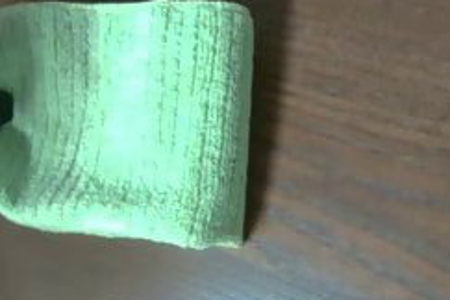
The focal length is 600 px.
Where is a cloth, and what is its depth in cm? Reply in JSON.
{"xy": [112, 160], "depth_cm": 29.8}
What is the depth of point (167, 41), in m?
0.28
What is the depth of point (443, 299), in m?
0.27
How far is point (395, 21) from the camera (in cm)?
28.1
